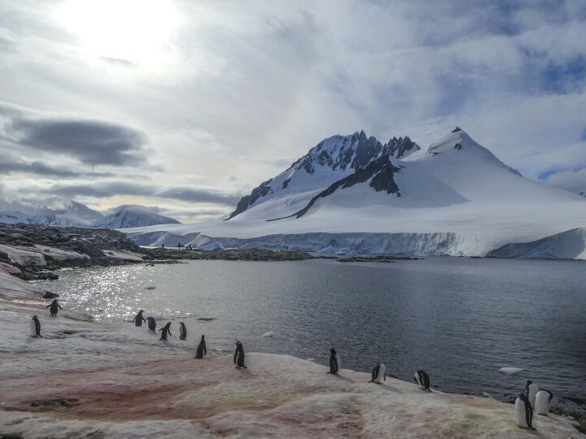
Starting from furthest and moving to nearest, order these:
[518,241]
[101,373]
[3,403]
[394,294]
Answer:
[518,241], [394,294], [101,373], [3,403]

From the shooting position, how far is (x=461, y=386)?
13771 millimetres

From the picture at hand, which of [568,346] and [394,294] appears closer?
[568,346]

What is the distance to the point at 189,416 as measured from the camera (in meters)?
8.19

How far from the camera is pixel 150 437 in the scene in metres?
6.97

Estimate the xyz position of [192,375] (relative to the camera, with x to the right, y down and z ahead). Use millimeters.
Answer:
(-2667, 4154, 11281)

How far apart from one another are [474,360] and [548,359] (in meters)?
2.98

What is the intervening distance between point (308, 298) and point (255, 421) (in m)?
24.3

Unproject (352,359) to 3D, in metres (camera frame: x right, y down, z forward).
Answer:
(2.40, 5.62, 16.77)

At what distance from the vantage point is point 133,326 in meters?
19.8

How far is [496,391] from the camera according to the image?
1329 cm

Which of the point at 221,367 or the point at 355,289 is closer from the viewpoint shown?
the point at 221,367

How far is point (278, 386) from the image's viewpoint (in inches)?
419

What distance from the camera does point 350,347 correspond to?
60.9 ft

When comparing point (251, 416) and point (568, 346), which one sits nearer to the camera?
point (251, 416)

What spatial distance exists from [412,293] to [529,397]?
24.6 meters

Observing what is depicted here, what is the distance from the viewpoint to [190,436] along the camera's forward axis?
7.15 meters

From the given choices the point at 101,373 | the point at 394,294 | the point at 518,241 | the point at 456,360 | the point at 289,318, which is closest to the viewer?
the point at 101,373

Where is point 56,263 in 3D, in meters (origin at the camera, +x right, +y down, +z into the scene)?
(-27.67, 5.23, 50.10)

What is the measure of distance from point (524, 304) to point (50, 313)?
28.3 meters

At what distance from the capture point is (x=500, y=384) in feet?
45.8

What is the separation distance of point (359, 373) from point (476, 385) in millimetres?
4160

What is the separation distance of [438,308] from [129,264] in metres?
49.3
